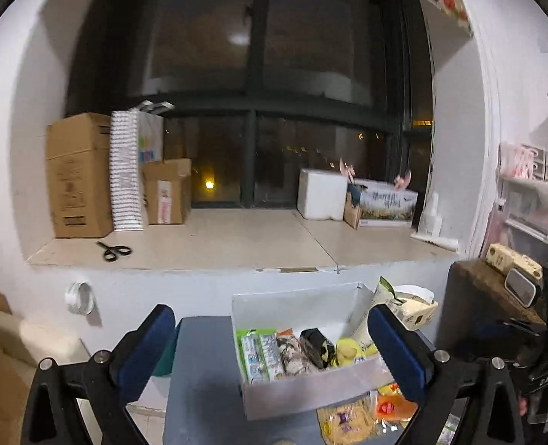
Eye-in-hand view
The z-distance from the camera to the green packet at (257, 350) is 0.352 m.
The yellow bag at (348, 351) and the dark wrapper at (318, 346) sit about 0.089 m from each other.
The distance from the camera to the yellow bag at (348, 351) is 0.310 m.
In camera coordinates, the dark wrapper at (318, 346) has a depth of 0.387 m.
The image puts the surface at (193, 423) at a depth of 0.243 m.
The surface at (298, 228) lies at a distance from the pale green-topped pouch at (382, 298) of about 0.441 m.
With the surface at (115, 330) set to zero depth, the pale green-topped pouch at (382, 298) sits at -0.112 m.
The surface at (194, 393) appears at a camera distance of 0.302 m.
